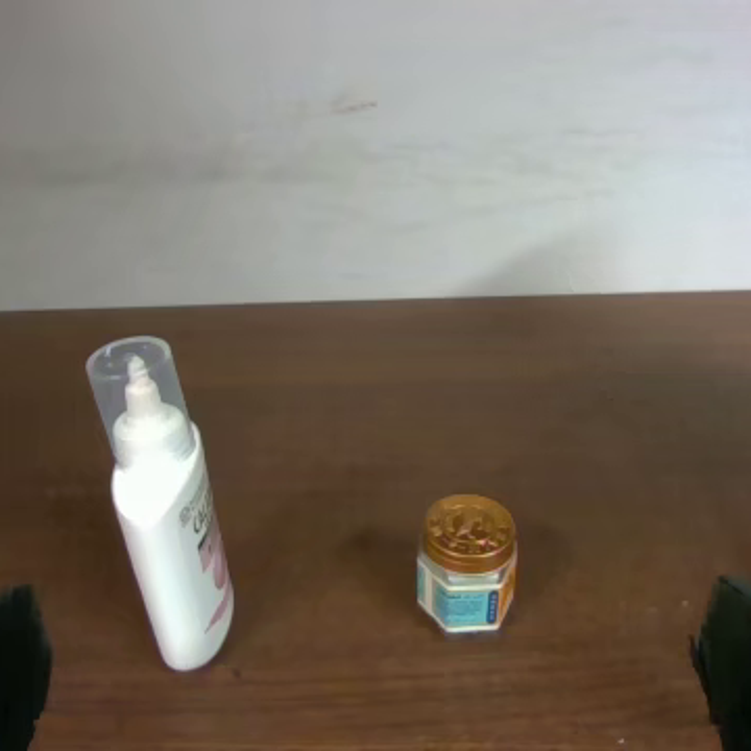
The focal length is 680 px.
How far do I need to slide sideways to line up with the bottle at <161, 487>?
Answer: Left by 3 in.
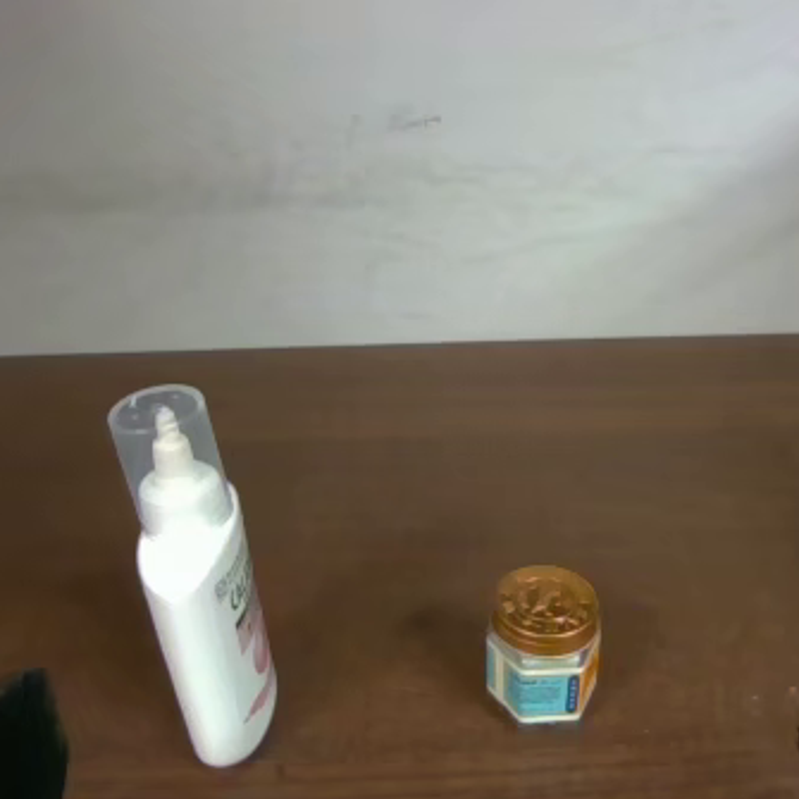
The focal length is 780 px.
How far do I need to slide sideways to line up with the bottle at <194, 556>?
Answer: Left by 3 in.
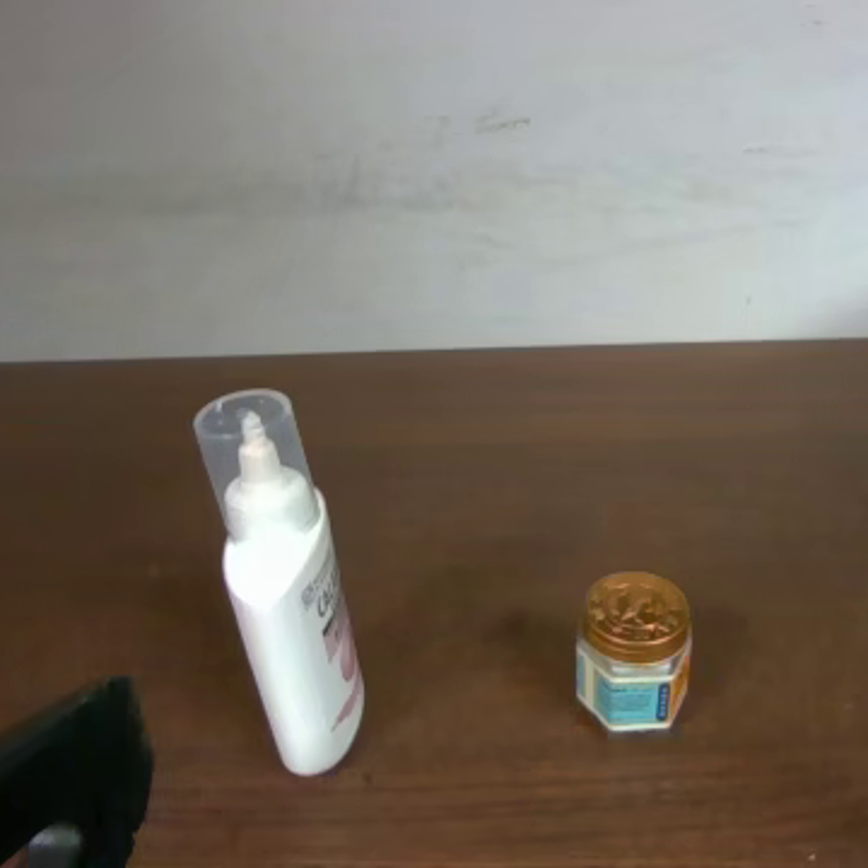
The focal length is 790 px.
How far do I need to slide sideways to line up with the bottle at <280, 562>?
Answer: Left by 3 in.
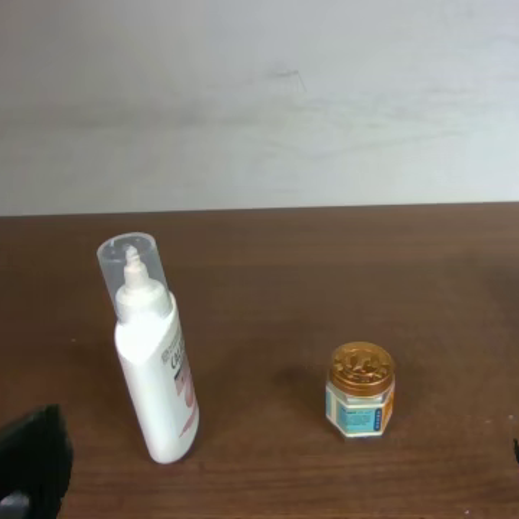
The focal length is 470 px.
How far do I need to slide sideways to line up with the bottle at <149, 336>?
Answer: Left by 3 in.
